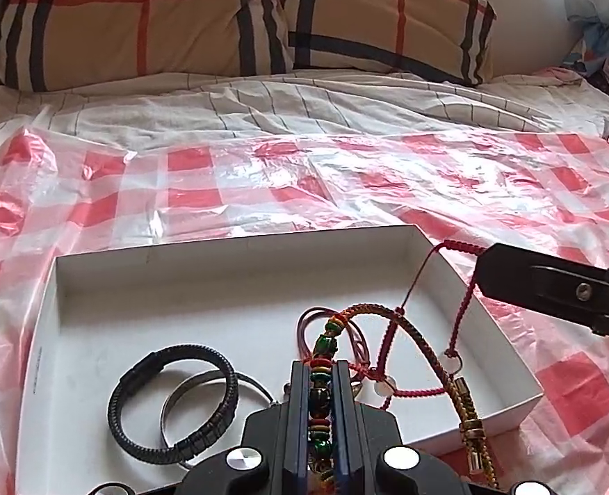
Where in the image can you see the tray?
[246, 266]

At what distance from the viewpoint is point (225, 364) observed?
237 millimetres

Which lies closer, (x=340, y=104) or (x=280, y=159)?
(x=280, y=159)

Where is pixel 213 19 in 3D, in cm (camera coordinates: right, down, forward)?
(-18.1, -45.2, 74.9)

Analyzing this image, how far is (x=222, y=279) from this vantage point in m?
0.32

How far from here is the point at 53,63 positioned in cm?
67.9

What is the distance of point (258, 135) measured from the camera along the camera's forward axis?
1.999 feet

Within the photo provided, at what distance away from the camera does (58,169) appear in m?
0.46

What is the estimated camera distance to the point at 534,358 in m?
0.27

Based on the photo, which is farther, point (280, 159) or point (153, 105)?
point (153, 105)

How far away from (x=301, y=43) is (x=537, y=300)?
2.867 feet

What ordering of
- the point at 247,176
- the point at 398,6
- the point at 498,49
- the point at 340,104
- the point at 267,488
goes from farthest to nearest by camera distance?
the point at 498,49 → the point at 398,6 → the point at 340,104 → the point at 247,176 → the point at 267,488

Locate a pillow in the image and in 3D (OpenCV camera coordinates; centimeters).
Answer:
(211, 9), at (-18.4, -47.1, 74.2)

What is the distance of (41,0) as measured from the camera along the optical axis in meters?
0.62

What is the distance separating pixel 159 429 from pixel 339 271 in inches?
7.42

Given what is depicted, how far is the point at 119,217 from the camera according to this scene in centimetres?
40.5

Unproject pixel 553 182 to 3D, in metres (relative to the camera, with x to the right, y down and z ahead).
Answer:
(0.379, -0.103, 0.572)

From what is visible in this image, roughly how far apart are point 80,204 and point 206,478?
44.0 cm

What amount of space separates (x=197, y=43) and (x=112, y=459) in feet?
2.52
